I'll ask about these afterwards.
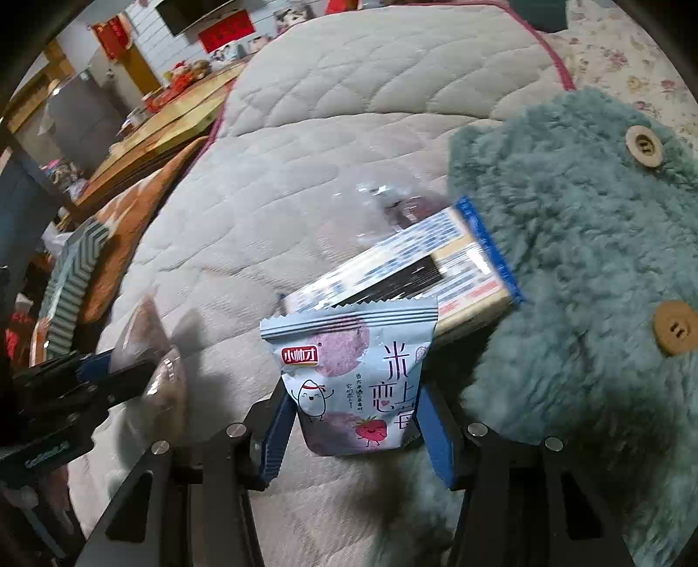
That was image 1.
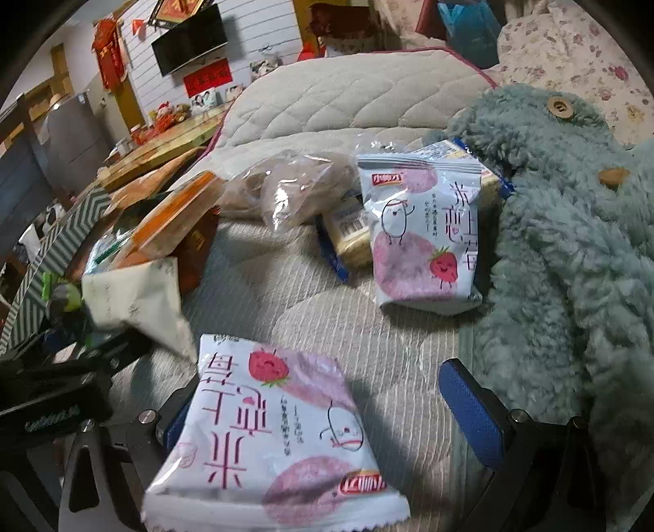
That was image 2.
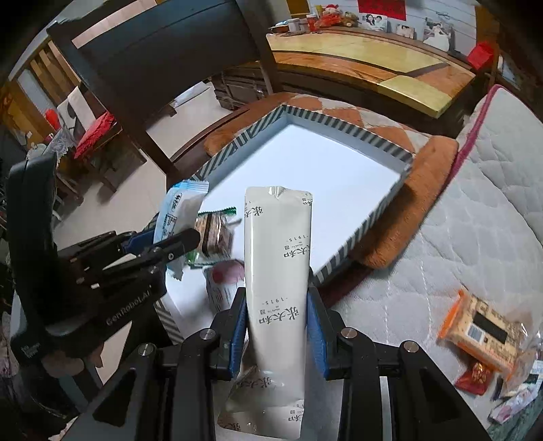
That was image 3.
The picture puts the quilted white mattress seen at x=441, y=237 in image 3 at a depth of 19.9 centimeters.
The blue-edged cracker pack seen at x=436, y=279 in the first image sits 11.6 centimeters from the camera.
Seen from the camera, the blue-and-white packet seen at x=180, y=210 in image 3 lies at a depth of 16.1 centimeters.
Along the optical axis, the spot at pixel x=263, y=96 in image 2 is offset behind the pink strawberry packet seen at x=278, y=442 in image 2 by 28.0 centimeters.
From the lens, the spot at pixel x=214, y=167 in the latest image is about 28.9 centimeters away.
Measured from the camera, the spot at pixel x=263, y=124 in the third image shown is 29.4 centimeters away.
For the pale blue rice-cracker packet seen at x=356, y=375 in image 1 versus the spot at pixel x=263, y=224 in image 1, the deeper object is the spot at pixel x=263, y=224 in image 1.
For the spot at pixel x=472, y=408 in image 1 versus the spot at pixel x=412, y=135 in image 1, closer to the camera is the spot at pixel x=472, y=408 in image 1.
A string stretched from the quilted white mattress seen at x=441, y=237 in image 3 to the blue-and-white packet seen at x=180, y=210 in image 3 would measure 29.1 centimeters.
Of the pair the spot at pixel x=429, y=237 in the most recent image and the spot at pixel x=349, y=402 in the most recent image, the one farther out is the spot at pixel x=429, y=237 in the most recent image.
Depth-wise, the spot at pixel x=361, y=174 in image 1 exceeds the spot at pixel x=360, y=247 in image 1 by 3.2 centimeters.
